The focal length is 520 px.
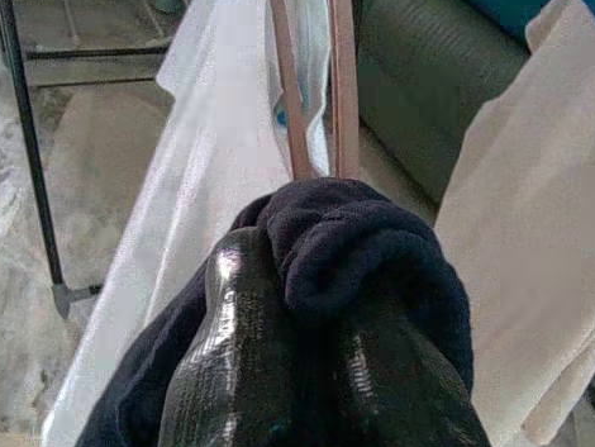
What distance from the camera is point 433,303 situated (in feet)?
0.249

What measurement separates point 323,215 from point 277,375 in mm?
26

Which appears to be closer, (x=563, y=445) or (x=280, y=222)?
(x=280, y=222)

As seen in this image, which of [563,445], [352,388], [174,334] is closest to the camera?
[352,388]

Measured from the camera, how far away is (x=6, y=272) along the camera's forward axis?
0.827 meters

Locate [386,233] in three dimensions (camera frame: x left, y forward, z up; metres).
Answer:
(-0.012, 0.071, -0.001)

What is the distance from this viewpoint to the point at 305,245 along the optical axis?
0.233 ft

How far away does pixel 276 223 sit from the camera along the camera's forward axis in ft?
0.266

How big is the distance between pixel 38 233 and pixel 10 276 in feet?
0.321

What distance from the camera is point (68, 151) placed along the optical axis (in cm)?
103.8

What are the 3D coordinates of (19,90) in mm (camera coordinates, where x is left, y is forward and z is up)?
(374, 664, 179)

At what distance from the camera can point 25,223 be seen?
899 mm

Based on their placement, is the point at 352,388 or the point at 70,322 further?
the point at 70,322

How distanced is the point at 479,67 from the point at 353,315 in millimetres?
1031

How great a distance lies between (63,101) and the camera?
3.715 ft

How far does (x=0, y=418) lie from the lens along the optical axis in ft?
2.243

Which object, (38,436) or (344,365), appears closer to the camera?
(344,365)

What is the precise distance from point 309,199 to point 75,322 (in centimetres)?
82.3

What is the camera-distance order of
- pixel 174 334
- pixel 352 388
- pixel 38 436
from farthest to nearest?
1. pixel 38 436
2. pixel 174 334
3. pixel 352 388

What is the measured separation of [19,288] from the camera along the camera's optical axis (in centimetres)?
81.6

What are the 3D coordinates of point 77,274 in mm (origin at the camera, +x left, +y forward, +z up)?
(380, 861, -88)

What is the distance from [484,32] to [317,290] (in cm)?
106.4
